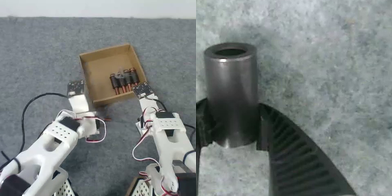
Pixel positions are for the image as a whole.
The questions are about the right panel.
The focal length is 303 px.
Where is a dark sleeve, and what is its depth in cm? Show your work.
Position in the image: (229, 92)
Opposite edges: (229, 42), (237, 146)
Span in the image = sqrt((237 - 229)^2 + (146 - 42)^2) = 104 px
Real span ≈ 3.8 cm
Distance = focal length * real span / span in the image = 303 * 3.8 / 104 = 11.1 cm
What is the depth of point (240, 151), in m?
0.13
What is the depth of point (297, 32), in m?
0.12
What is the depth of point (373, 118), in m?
0.13
